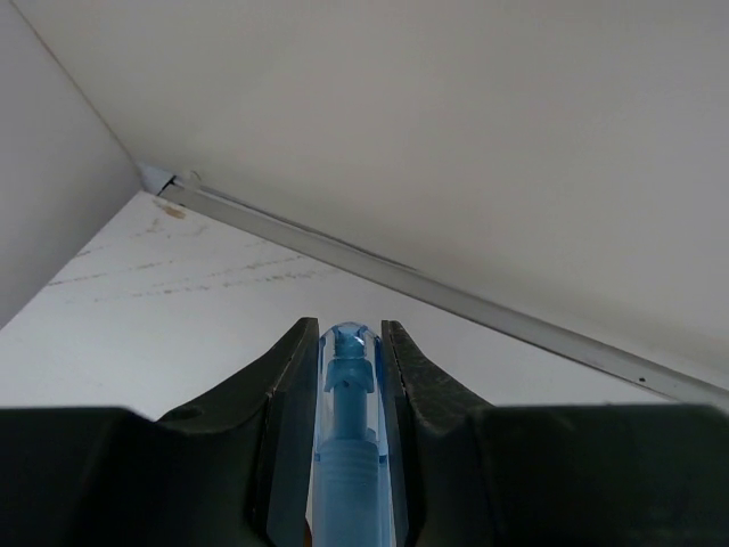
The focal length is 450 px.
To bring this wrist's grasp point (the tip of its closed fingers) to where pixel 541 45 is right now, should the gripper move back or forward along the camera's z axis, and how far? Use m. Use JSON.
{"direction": "forward", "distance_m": 0.050}

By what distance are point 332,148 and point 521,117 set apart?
14.2 centimetres

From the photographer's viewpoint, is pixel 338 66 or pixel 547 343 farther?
pixel 547 343

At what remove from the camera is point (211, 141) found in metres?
0.398

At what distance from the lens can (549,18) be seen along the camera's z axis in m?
0.190

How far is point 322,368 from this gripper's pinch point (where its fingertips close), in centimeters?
1.9

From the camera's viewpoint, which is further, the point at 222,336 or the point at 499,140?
the point at 222,336

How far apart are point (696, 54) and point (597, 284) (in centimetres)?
16.4

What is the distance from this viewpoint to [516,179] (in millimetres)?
269

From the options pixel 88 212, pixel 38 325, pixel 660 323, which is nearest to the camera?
pixel 660 323

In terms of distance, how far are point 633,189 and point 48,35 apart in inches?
18.49

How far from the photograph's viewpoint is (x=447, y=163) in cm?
28.6

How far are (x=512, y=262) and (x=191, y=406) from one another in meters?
0.292

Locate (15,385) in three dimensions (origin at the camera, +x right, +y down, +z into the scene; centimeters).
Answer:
(-28.8, 8.6, 36.0)

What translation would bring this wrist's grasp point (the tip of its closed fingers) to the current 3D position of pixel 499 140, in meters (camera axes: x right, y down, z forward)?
(0.081, -0.095, 0.103)

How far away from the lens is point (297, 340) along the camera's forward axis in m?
0.120

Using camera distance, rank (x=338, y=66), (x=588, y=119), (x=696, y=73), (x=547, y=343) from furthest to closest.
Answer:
(x=547, y=343) → (x=338, y=66) → (x=588, y=119) → (x=696, y=73)

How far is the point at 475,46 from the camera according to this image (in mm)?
215

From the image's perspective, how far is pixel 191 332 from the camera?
37.0cm

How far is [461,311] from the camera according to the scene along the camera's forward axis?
1.195 ft

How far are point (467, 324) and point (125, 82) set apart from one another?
1.169ft

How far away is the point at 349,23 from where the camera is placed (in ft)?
0.778

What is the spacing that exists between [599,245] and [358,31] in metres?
0.192

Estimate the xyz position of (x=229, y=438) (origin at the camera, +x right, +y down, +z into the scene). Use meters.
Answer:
(-0.017, 0.019, 0.054)

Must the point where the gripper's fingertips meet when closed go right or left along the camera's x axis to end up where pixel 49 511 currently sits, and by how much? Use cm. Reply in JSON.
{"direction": "left", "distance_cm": 1.6}

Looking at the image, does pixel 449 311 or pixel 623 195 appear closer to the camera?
pixel 623 195

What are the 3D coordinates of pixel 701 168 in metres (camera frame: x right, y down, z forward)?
(0.158, -0.053, 0.210)
